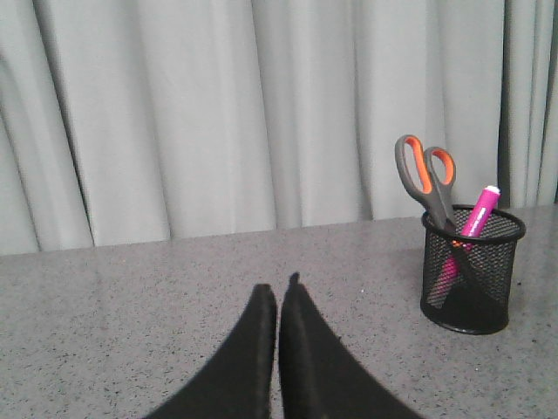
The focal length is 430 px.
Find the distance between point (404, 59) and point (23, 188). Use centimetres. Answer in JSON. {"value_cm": 54.4}
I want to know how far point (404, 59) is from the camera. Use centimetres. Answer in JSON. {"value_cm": 59.5}
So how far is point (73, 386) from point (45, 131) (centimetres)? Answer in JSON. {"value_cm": 33.2}
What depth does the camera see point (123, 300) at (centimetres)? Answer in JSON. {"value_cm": 47.2}
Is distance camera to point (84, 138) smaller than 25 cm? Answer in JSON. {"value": false}
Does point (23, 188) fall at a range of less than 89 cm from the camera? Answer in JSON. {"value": true}
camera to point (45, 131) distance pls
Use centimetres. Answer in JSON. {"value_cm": 54.9}
